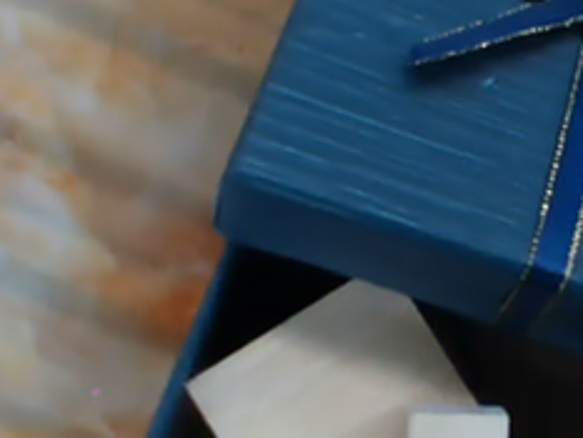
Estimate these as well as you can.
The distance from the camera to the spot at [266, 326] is 30 cm.
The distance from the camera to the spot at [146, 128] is 35 cm.
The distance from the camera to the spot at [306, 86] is 26 cm.
